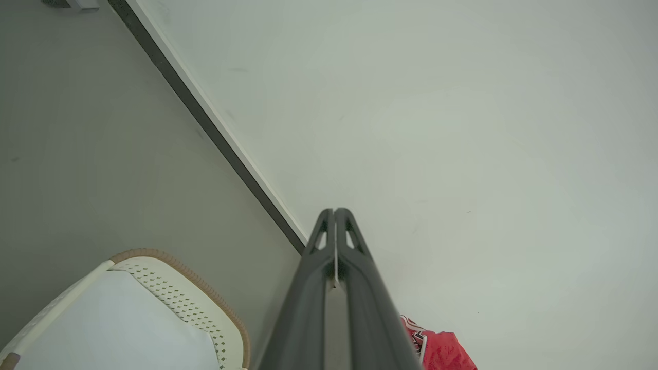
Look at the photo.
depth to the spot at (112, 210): 0.446 m
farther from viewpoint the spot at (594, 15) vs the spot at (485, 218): the spot at (485, 218)
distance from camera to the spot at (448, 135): 0.622 m
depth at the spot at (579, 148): 0.595 m
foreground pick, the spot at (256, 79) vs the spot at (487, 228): the spot at (256, 79)
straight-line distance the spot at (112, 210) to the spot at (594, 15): 0.989 m
